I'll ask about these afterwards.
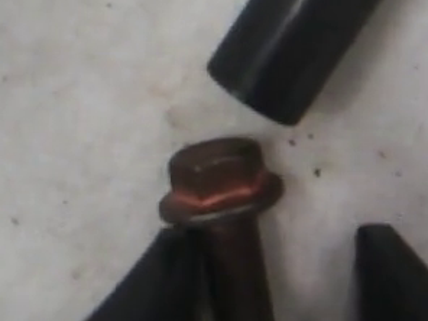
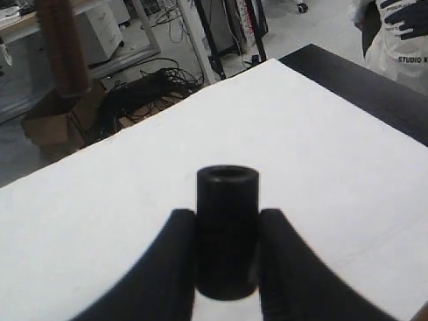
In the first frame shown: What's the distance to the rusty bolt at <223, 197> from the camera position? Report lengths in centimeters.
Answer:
11.0
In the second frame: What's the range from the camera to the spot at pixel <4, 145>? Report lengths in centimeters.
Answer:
248.7
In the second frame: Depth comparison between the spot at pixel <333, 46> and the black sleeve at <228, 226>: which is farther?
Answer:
spot at pixel <333, 46>
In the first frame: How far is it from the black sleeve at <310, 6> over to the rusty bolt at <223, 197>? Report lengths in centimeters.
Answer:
3.2
